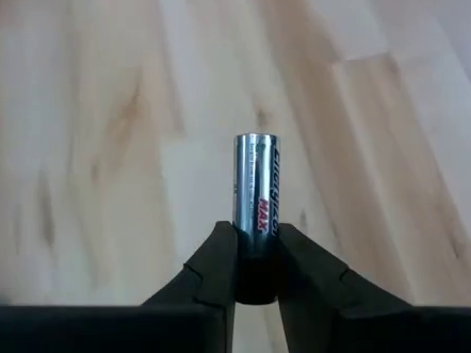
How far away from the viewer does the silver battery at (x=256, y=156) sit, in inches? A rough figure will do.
approx. 4 in
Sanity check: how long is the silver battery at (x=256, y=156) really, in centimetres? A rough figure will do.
approx. 3 cm
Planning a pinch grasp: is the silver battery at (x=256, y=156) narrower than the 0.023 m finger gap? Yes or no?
yes
